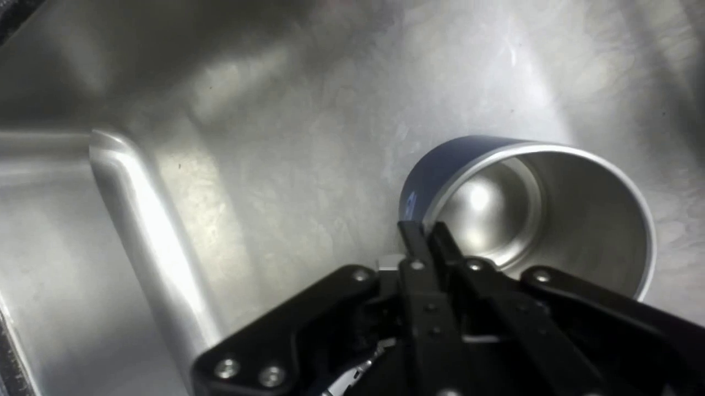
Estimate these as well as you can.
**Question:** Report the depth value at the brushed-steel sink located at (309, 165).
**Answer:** 27.0 centimetres

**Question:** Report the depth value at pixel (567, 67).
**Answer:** 21.2 centimetres

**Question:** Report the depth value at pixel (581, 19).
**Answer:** 20.8 centimetres

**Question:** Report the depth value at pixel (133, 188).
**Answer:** 31.7 centimetres

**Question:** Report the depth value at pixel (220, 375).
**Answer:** 8.2 centimetres

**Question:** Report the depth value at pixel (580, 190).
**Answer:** 19.6 centimetres

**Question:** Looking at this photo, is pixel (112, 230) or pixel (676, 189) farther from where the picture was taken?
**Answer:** Pixel (112, 230)

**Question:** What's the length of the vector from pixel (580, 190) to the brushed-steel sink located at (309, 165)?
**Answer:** 15.9 centimetres

